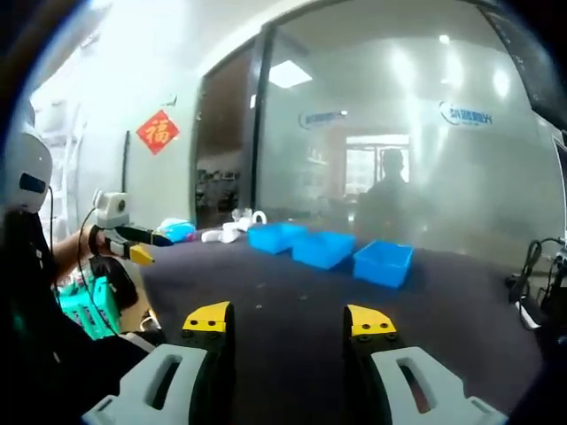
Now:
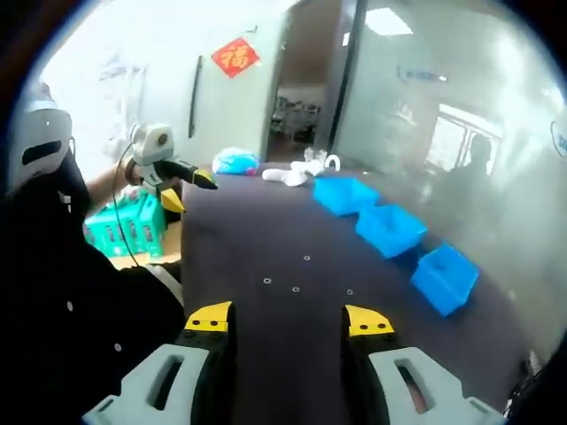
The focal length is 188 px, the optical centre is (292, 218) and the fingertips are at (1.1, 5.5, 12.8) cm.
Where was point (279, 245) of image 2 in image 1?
[233, 282]
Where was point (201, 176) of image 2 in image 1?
[159, 236]
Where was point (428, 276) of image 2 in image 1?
[368, 265]
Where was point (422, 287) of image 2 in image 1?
[366, 275]
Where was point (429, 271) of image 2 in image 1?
[367, 261]
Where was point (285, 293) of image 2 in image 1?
[250, 311]
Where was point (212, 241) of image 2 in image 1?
[176, 291]
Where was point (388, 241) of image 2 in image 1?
[325, 255]
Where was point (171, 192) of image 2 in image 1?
[138, 247]
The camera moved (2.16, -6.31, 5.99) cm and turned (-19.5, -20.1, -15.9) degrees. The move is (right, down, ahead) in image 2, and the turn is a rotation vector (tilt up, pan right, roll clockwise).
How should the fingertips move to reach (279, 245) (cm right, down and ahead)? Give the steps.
In image 1: (233, 282)
Lens distortion: too large to triangulate
Estimated depth ≈ 32.1 cm
Right of the camera = (x - centre x) × depth / focal length = (279 - 292) × 32.1 / 188 = -2.2 cm
Down from the camera = (y - centre y) × depth / focal length = (245 - 218) × 32.1 / 188 = 4.6 cm
From the fingertips = (right, down, depth) - fingertips = (-2.2, 4.6, 32.1) - (1.1, 5.5, 12.8) = (-3.3, -0.9, 19.3) cm
Between the fingers? no
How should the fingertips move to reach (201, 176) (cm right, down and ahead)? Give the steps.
In image 1: (159, 236)
Lens distortion: too large to triangulate
Estimated depth ≈ 29.3 cm
Right of the camera ≈ -15.8 cm
Down from the camera ≈ -7.3 cm
From the fingertips = (right, down, depth) - fingertips = (-15.8, -7.3, 29.3) - (1.1, 5.5, 12.8) = (-16.9, -12.8, 16.5) cm
Between the fingers? no
